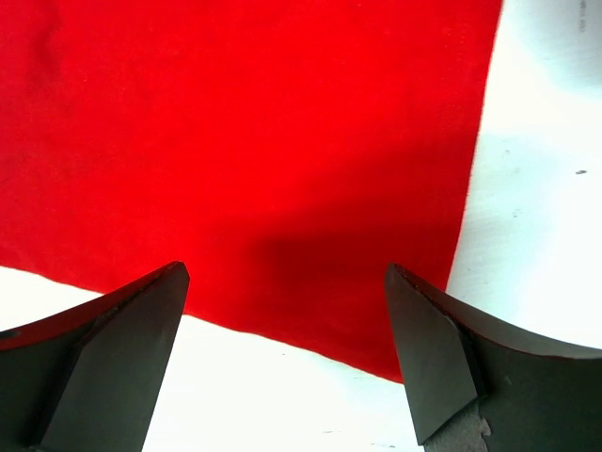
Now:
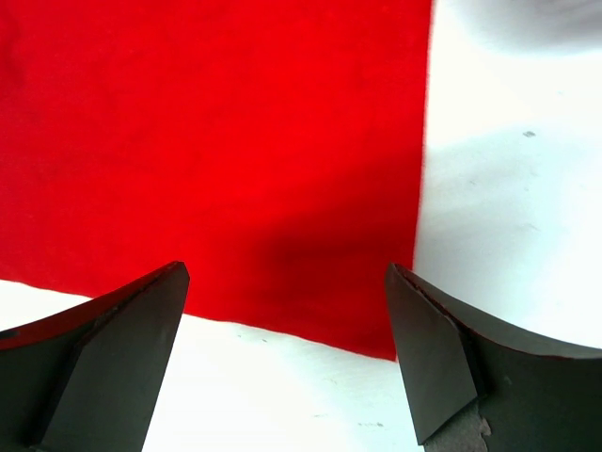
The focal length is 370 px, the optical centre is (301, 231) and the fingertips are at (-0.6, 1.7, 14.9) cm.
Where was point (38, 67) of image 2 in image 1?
[74, 60]
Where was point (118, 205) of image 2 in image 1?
[138, 204]
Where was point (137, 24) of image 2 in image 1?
[180, 21]
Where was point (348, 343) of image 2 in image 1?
[362, 360]
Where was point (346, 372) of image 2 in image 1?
[360, 391]
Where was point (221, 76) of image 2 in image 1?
[258, 79]
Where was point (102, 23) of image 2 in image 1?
[145, 18]
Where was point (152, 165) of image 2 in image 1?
[177, 165]
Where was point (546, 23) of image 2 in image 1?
out of view
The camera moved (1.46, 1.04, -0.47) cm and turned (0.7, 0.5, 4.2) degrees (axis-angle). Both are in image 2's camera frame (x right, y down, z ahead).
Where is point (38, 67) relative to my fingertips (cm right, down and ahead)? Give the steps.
In image 1: (74, 60)
Lens distortion: small
With the camera's turn undone = (74, 60) rotated by (-0.7, -0.5, -4.2) degrees = (59, 82)
Parallax in x = 59 - 38 = 21 px
Pixels from centre = 59 - 301 = -242 px
Depth = (focal length · move right - pixels from centre · move ahead) / parallax = (370 · 1.46 - (-242) · (-0.47)) / 21 = (540.2 - 113.74) / 21 = 426.46 / 21 = 20.3 cm
Right of the camera ≈ -14.7 cm
Down from the camera ≈ -9.2 cm
Offset = (right, down, depth) - fingertips = (-14.7, -9.2, 20.3) - (-0.6, 1.7, 14.9) = (-14.1, -10.9, 5.4) cm
Would the fingertips close on that exact spot? no
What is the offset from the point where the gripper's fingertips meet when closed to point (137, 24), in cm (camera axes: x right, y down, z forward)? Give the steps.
In image 1: (180, 21)
Lens distortion: small
With the camera's turn undone = (180, 21) rotated by (-0.7, -0.5, -4.2) degrees = (162, 36)
Parallax in x = 162 - 137 = 25 px
Pixels from centre = 162 - 301 = -139 px
Depth = (focal length · move right - pixels from centre · move ahead) / parallax = (370 · 1.46 - (-139) · (-0.47)) / 25 = (540.2 - 65.33) / 25 = 474.87 / 25 = 19.0 cm
Right of the camera ≈ -8.5 cm
Down from the camera ≈ -10.8 cm
Offset = (right, down, depth) - fingertips = (-8.5, -10.8, 19.0) - (-0.6, 1.7, 14.9) = (-7.9, -12.5, 4.1) cm
Would the fingertips close on that exact spot? no
